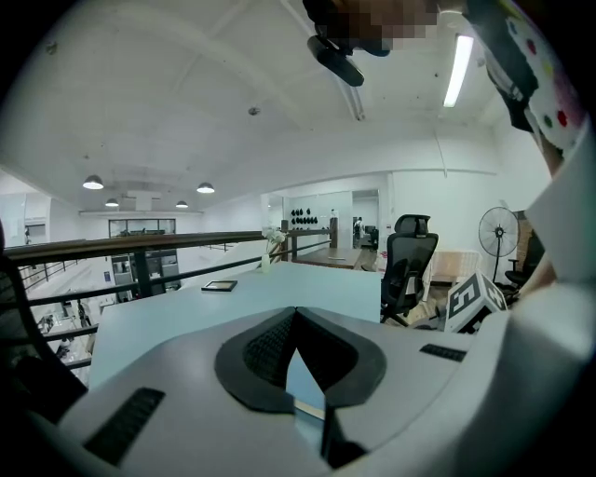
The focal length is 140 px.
Range to the spot at pixel (346, 112)?
A) 142 centimeters B) 237 centimeters
Answer: B
Which of the two, the spot at pixel (358, 246) or the spot at pixel (306, 157), is further from the camera?
A) the spot at pixel (306, 157) B) the spot at pixel (358, 246)
Answer: B
What depth would a depth sensor at the camera report for the spot at pixel (283, 175)?
A) 583 centimeters B) 360 centimeters C) 1533 centimeters D) 946 centimeters
Answer: B
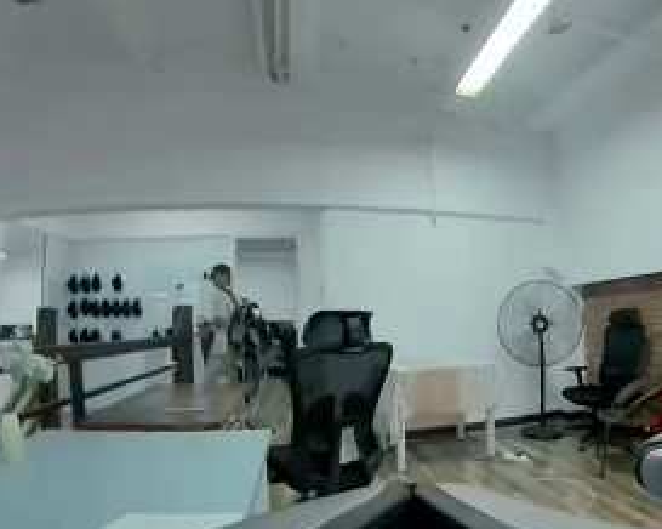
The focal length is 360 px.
Range to the spot at pixel (575, 423)?
A) 264 centimeters B) 133 centimeters
Answer: A
Which of the two, the spot at pixel (430, 268) or the spot at pixel (241, 282), is further from the camera?
A) the spot at pixel (241, 282) B) the spot at pixel (430, 268)
Answer: A
What depth would a depth sensor at the camera report for the spot at pixel (641, 64)?
A) 117 centimeters B) 59 centimeters C) 450 centimeters D) 229 centimeters
Answer: D
